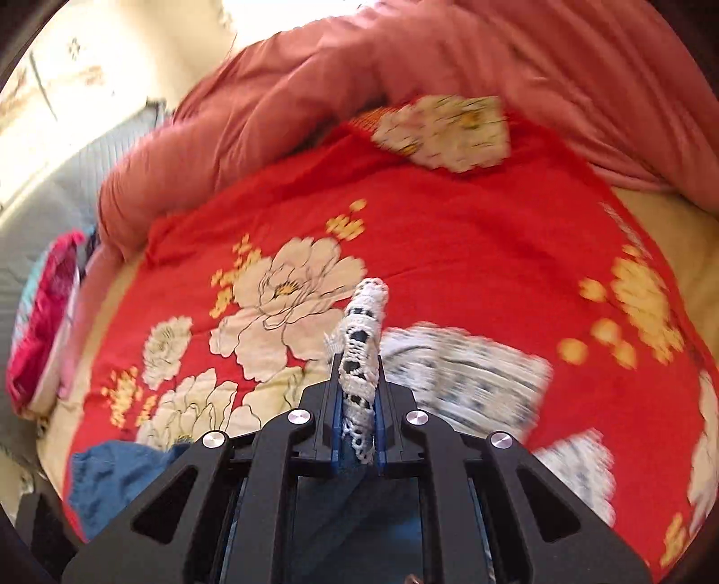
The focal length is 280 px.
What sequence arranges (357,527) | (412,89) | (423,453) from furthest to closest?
(412,89), (357,527), (423,453)

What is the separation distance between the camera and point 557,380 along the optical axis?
12.6 cm

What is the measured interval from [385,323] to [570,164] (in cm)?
26.8

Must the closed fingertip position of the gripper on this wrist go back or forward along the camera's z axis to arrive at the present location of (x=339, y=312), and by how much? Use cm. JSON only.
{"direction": "forward", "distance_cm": 9.2}

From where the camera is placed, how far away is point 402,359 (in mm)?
173

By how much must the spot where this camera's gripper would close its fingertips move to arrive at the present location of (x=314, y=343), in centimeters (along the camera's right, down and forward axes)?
(-3.4, 0.1, 8.3)

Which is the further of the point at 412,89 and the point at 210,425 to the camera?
the point at 412,89

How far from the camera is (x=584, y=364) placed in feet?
0.40

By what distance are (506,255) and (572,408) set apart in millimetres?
124

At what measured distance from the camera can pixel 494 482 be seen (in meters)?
0.05

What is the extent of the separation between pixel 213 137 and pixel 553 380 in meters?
0.57

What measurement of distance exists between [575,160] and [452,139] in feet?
0.48

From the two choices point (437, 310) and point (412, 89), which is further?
point (412, 89)

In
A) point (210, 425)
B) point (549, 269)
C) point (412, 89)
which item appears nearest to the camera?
point (549, 269)

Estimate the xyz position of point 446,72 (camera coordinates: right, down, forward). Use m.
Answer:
(0.117, -0.295, 0.261)

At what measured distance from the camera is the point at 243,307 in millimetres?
271

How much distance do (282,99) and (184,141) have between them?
0.768ft

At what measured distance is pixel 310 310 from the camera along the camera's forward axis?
0.770 ft

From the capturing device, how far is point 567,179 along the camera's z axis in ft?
0.66

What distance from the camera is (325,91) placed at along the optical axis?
0.30 meters

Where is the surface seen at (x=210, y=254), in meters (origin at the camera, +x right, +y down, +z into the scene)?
(-0.230, -0.066, 0.388)

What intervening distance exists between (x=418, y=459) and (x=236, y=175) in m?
0.48

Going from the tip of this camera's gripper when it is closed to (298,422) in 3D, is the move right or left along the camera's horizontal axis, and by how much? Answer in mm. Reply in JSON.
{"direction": "left", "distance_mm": 18}

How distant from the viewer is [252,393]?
7.98 inches

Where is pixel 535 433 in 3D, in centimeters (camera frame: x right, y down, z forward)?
(9.8, 7.6, 11.4)

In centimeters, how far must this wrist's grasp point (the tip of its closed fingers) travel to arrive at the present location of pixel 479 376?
7.2
